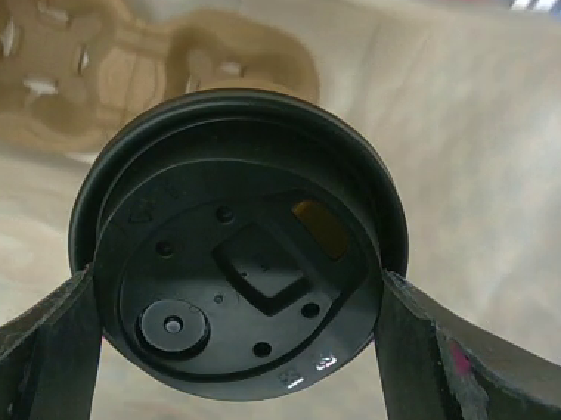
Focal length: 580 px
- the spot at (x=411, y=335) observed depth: 118 millimetres
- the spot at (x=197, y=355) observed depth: 149 millimetres
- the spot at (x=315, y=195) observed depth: 132 millimetres
